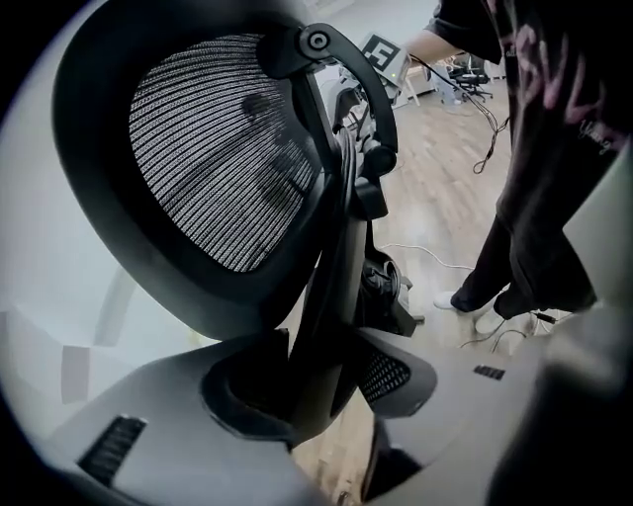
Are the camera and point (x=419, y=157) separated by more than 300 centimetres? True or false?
False
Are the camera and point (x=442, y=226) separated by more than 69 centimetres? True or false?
True
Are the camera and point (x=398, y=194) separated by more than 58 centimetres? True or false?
True
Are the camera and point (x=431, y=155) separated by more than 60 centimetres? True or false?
True
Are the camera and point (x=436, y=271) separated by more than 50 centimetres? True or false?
True
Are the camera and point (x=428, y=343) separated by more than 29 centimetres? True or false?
True
